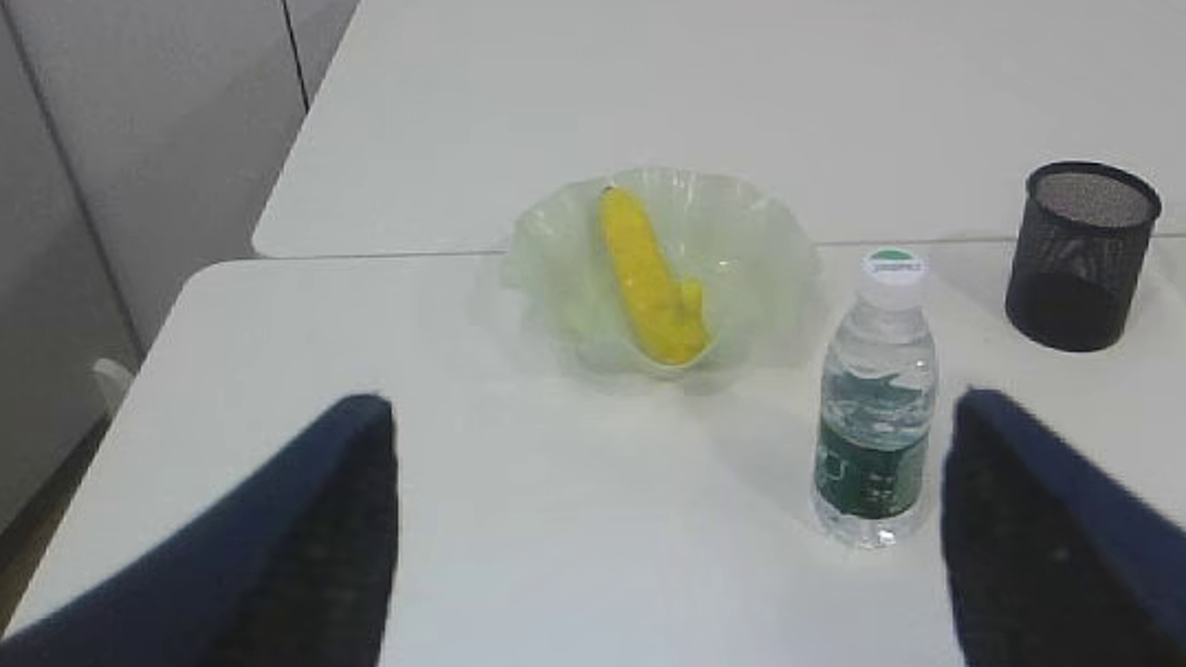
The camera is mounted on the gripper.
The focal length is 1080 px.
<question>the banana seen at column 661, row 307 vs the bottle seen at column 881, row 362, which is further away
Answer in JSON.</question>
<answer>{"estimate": "banana"}</answer>
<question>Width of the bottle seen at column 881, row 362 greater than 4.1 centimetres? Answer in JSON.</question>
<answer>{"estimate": true}</answer>
